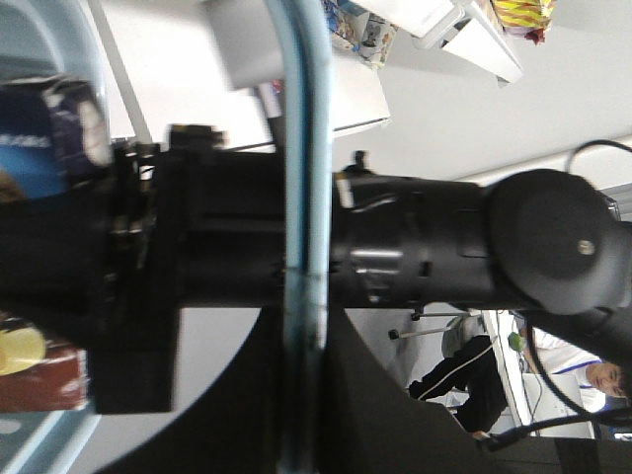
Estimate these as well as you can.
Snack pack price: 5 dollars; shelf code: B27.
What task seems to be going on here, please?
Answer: Handling packaged goods with a robot
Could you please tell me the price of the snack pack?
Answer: 5 dollars
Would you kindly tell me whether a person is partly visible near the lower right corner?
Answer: Yes, part of a person can be seen there.
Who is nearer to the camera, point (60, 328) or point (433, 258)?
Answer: Point (60, 328).
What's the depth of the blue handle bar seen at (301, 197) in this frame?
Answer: 100 millimetres.
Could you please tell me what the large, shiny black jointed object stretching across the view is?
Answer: It is a robot arm.
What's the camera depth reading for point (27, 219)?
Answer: 155 millimetres.
